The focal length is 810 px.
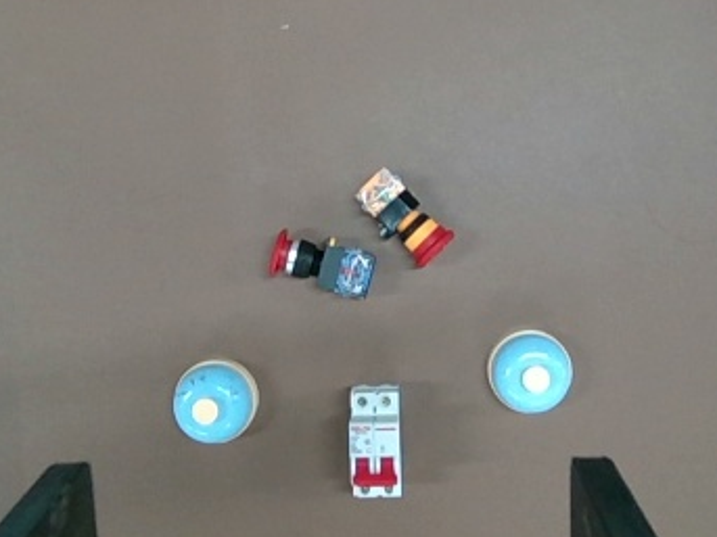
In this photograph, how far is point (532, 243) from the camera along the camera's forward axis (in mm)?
635

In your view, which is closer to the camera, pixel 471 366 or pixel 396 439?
pixel 396 439

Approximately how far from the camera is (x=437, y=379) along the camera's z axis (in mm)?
646

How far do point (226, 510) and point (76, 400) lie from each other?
14.8 cm

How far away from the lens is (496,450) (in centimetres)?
64.7

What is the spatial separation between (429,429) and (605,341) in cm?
15.4

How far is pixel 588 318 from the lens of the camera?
636 millimetres

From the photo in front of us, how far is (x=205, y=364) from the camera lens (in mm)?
633

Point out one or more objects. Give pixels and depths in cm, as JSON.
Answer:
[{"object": "circuit breaker", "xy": [375, 441], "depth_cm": 58.8}]

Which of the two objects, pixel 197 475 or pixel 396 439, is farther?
pixel 197 475

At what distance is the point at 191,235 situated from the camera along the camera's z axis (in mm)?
650

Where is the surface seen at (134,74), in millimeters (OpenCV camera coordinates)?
(-180, -157, 645)

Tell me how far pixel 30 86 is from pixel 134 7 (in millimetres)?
107

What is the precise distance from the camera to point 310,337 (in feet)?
2.133

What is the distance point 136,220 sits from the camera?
65.2cm

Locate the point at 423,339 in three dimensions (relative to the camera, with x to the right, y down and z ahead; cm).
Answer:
(5.1, 5.5, 64.5)

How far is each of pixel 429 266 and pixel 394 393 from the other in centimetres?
10.3
